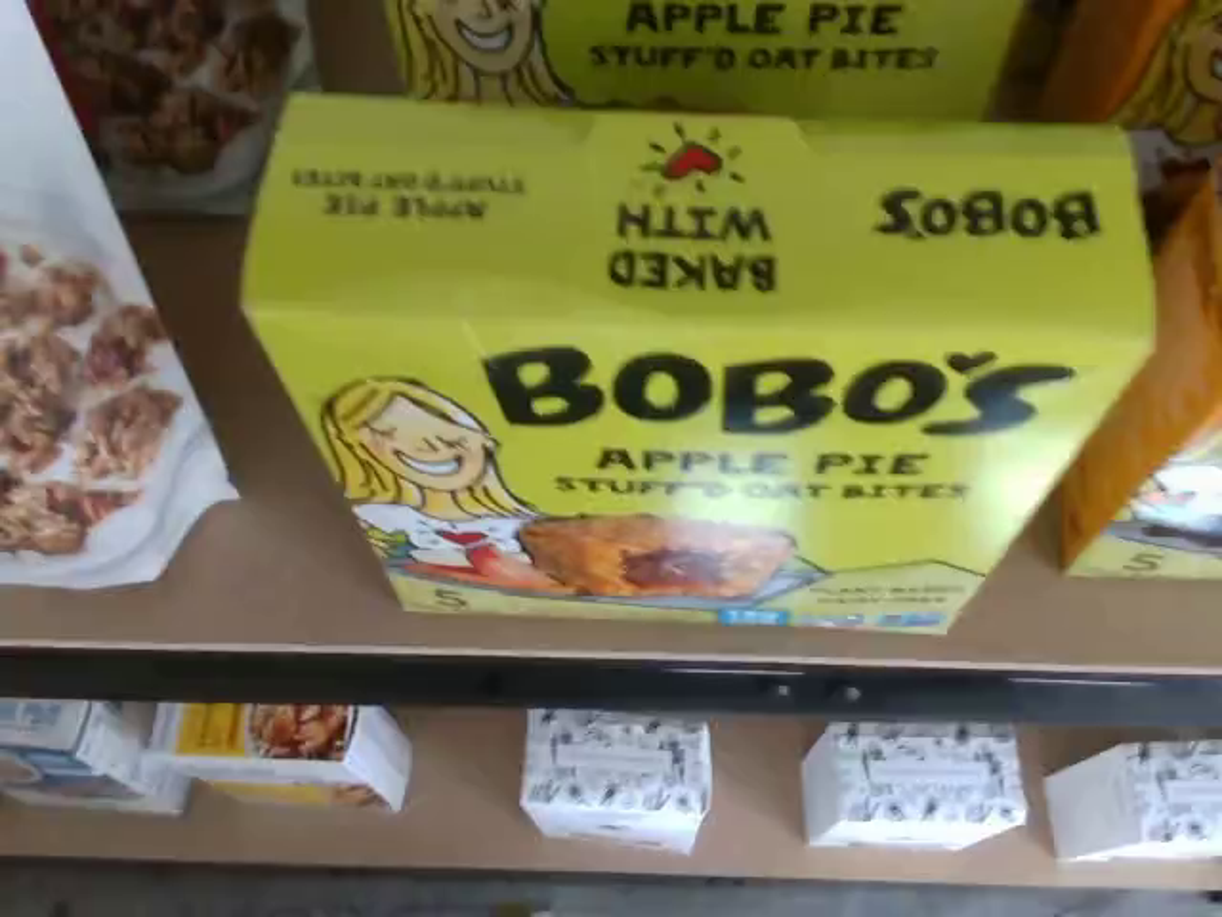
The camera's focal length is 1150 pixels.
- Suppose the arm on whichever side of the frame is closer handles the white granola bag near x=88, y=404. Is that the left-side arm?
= yes
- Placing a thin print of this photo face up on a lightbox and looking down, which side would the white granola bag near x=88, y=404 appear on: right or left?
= left
